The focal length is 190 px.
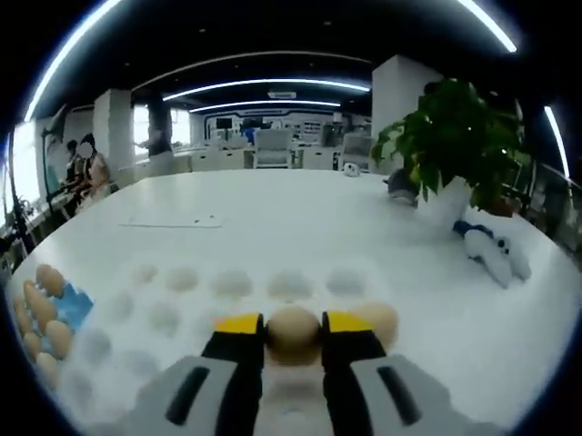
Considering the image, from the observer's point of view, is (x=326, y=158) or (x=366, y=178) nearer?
(x=366, y=178)

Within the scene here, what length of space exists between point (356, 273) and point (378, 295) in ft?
0.136

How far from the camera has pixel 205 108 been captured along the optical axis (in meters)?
4.982

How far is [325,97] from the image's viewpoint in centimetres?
509.3

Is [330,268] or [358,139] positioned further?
[358,139]

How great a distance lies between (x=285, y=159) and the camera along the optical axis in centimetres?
231.5

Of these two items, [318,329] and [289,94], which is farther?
[289,94]

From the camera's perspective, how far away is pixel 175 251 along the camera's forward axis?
0.248 meters

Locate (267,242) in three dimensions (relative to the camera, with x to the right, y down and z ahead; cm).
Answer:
(-3.8, 2.7, 28.2)

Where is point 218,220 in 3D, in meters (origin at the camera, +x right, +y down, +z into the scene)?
(-0.144, -0.008, 0.349)

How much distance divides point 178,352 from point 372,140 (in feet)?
9.130

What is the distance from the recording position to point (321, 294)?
189 millimetres

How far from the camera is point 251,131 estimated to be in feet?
10.180

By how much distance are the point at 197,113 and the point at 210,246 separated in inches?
267.42

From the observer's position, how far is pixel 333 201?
18.18 inches

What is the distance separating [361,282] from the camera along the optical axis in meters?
0.204

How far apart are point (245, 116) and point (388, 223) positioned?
6468 mm

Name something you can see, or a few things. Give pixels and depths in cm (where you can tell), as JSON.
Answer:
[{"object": "potted plant", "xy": [453, 145]}, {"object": "blue egg tray", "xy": [75, 306]}, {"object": "tan egg", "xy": [293, 333], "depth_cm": 9.0}, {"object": "white tray", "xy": [227, 283], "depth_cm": 19.9}, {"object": "white table", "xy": [274, 210], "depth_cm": 39.7}]
